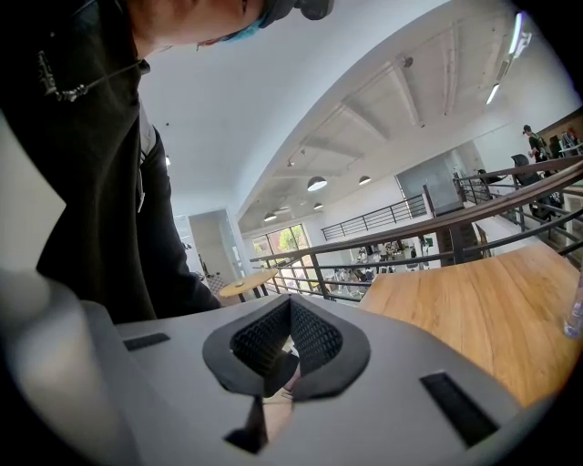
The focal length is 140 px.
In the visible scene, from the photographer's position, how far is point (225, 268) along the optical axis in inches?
157.89

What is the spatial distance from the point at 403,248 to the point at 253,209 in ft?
24.29

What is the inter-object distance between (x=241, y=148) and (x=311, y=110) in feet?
5.50

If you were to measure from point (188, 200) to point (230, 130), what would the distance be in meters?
1.77

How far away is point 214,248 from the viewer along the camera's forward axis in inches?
155.00

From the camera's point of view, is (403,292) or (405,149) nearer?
(403,292)

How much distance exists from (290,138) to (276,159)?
371 millimetres

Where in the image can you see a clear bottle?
(574, 313)

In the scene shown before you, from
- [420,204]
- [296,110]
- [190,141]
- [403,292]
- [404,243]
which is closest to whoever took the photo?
[403,292]

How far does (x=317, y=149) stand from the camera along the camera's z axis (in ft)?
13.40

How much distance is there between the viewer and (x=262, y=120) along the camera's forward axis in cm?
151.0

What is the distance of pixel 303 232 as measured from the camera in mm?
7288

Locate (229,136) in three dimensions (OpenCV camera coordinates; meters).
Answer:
(-1.375, -2.015, 2.466)

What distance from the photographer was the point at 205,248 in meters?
3.78

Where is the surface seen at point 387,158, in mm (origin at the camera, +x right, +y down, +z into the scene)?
(3880, -2931, 4659)

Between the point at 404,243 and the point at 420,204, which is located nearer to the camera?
the point at 420,204

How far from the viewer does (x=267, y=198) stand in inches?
234.46

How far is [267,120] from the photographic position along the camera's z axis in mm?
1440
